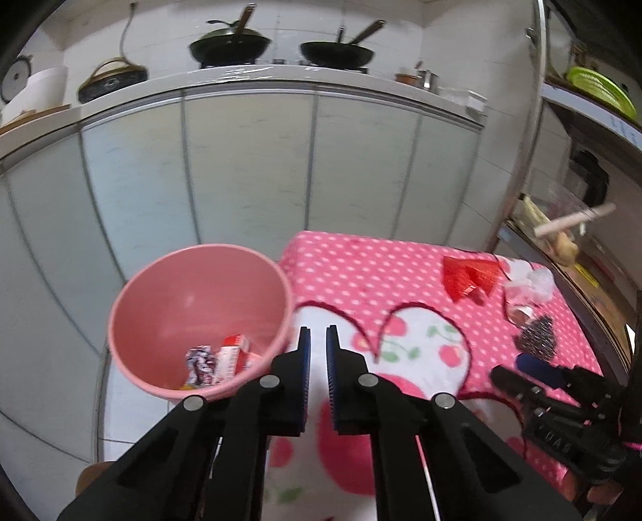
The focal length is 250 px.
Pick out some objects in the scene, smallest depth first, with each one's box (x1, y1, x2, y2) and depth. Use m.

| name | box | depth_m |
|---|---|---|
| pink plastic basin | [108, 244, 293, 402] | 0.340 |
| crumpled plastic wrapper | [186, 345, 217, 388] | 0.341 |
| red and white box | [213, 334, 250, 384] | 0.373 |
| white plastic container | [437, 87, 488, 114] | 0.655 |

